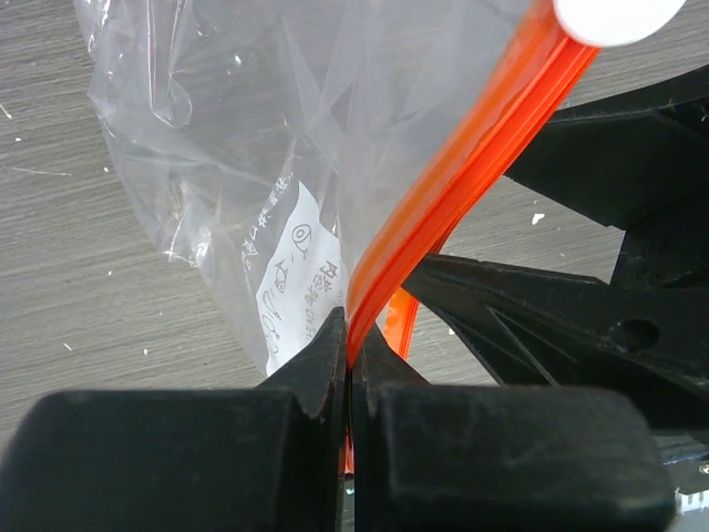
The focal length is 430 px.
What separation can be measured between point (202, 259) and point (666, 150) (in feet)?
0.90

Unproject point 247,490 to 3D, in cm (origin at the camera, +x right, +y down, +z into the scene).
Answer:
(-0.8, 1.6, 3.0)

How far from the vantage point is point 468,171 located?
101mm

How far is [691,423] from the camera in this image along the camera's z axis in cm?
9.4

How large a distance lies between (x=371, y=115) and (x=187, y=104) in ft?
0.40

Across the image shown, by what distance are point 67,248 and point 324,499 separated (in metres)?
0.31

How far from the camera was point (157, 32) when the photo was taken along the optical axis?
0.27 meters

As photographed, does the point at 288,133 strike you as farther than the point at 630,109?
Yes

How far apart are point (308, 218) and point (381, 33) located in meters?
0.13

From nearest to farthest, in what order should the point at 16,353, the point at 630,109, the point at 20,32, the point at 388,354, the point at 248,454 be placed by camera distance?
the point at 248,454, the point at 388,354, the point at 630,109, the point at 20,32, the point at 16,353

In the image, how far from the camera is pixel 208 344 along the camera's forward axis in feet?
1.09

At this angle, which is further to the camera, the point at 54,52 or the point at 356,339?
the point at 54,52

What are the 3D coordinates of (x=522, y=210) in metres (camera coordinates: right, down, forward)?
(0.125, -0.043, 0.323)

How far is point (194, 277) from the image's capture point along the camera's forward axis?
0.32 meters

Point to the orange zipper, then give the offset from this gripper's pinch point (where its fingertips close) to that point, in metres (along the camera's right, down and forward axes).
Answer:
(476, 144), offset (0.030, -0.045, -0.051)

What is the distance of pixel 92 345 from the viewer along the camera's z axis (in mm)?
324

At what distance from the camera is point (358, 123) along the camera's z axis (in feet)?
0.97

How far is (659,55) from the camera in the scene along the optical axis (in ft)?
0.98
